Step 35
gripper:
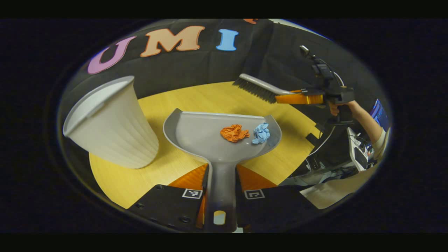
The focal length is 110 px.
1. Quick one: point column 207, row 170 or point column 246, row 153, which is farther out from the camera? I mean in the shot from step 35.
point column 246, row 153
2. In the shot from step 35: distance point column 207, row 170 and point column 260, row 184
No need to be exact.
6 centimetres
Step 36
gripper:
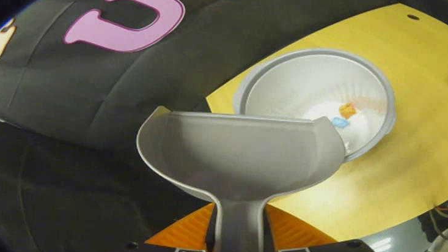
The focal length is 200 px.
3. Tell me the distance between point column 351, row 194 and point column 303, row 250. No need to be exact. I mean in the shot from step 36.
33 centimetres
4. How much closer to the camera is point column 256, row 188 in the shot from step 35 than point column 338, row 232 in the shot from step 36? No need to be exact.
20 centimetres
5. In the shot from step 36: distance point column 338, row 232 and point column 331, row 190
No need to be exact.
10 centimetres
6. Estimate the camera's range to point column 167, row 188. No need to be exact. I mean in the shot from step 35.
7 centimetres
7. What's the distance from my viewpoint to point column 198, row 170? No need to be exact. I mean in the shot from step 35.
11 centimetres
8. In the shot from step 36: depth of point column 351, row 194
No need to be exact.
29 centimetres
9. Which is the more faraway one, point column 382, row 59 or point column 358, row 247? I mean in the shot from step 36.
point column 382, row 59
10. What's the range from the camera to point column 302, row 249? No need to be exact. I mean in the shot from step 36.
6 centimetres
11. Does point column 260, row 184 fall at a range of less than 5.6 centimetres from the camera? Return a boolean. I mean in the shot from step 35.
false
